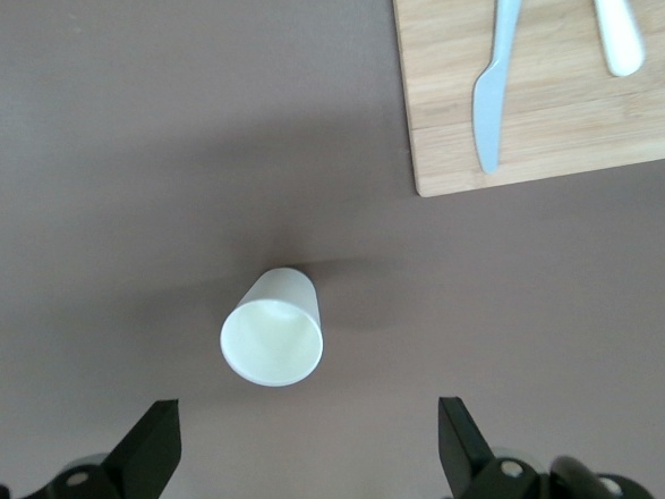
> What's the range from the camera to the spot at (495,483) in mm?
99 mm
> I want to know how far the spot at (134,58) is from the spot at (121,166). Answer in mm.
85 mm
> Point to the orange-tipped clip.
orange-tipped clip not found
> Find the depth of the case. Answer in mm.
not found
